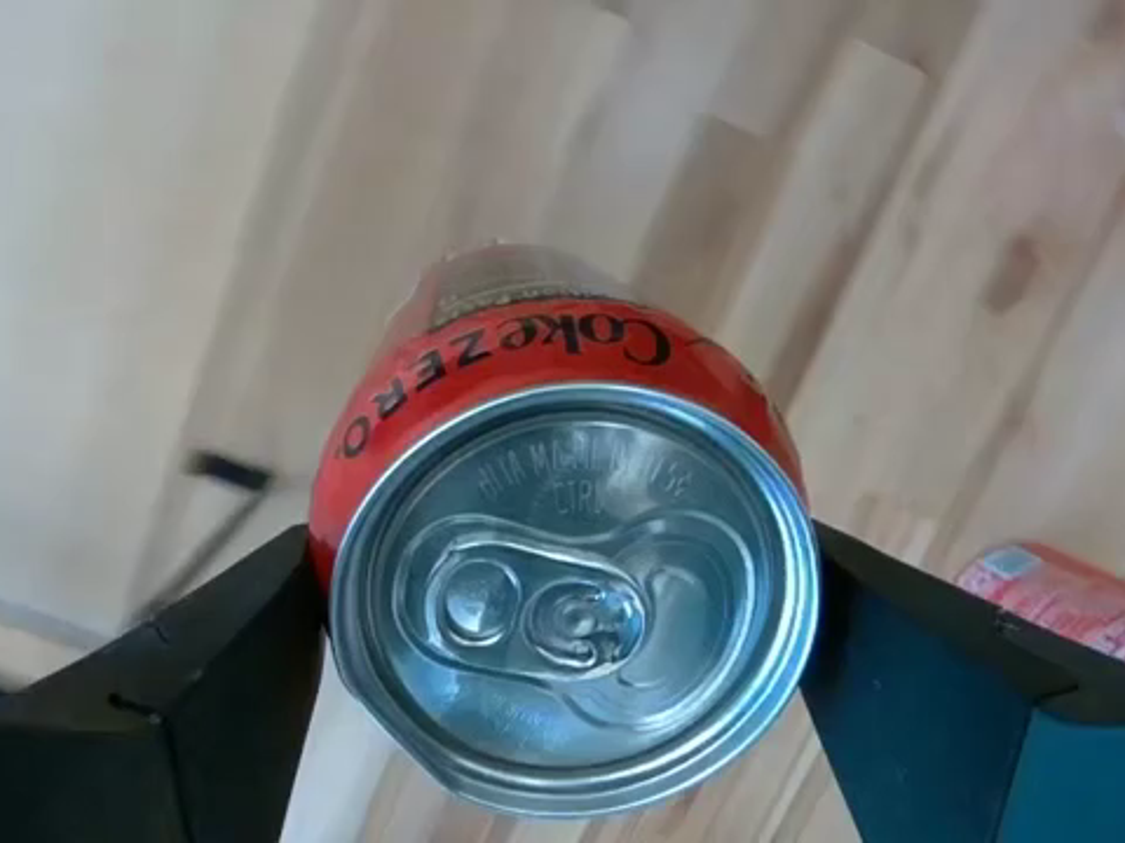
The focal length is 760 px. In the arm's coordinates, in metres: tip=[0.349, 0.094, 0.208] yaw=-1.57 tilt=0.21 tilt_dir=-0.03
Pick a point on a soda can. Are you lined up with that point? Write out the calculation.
Soda can: at (563, 546)
Where the gripper would land: (553, 561)
Gap right in the image ~ -0.002 m
Gap up in the image ~ 0.011 m
Image right, in the arm's axes = (cos(yaw), sin(yaw)) = (cos(-1.57), sin(-1.57)) = (0.001, -1.000)
Image up, in the arm's axes = (-sin(yaw), cos(yaw)) = (1.000, 0.001)
Move = gap right * image right + gap up * image up = -0.002 * (0.001, -1.000) + 0.011 * (1.000, 0.001) = (0.011, 0.002) m
New position = tip + move = (0.349, 0.094) + (0.011, 0.002) = (0.360, 0.096) m
Distance to move = sqrt(0.011**2 + 0.002**2) = 0.011 m
Lined up (within 0.02 m)? 0.011 < 0.02, so yes
